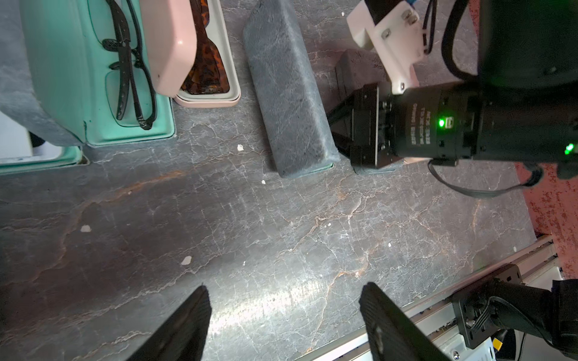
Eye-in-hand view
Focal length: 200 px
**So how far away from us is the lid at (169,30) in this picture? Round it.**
It's 14 centimeters away.

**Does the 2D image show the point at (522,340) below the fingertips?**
Yes.

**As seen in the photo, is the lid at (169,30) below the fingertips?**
No.

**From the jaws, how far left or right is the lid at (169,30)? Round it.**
8 centimeters to the left or so.

